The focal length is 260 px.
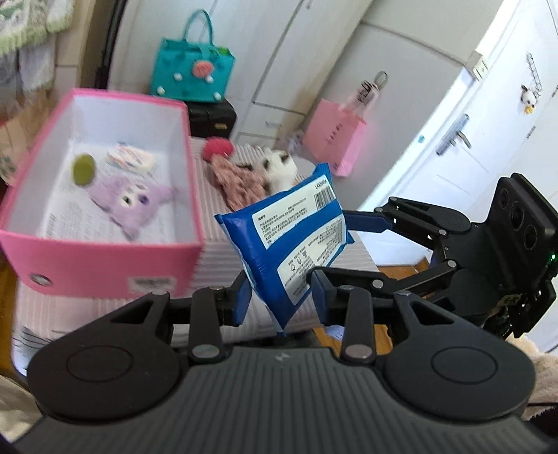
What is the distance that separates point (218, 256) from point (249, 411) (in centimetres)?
32.6

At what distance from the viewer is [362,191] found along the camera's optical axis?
42.37 inches

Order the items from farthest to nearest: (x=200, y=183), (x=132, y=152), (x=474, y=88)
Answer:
(x=474, y=88) > (x=200, y=183) > (x=132, y=152)

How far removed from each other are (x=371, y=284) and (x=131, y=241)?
0.939ft

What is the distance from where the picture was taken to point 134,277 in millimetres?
219

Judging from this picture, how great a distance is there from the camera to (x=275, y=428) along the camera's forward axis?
0.035 meters

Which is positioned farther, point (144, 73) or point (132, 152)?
point (144, 73)

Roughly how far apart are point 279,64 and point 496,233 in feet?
3.939

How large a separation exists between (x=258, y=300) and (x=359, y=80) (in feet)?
3.757

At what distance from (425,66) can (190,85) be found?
0.911 m

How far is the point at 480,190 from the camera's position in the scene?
1272 millimetres

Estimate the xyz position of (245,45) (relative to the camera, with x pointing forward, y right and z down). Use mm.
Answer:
(955, -154, -745)

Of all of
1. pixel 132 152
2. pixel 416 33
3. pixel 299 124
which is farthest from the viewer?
pixel 299 124

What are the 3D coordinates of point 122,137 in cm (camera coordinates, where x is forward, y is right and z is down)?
(37.8, -27.4, -13.6)

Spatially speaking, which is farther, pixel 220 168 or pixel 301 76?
pixel 301 76

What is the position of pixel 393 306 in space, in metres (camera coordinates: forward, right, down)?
(0.093, 0.045, 0.036)

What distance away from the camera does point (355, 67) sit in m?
1.110

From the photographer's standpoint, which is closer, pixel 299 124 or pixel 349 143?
pixel 349 143

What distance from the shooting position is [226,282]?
0.330m

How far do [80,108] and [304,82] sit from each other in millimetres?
1156

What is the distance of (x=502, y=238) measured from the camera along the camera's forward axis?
0.159 m

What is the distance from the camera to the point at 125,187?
0.982ft

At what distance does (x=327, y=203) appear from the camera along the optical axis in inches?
8.01
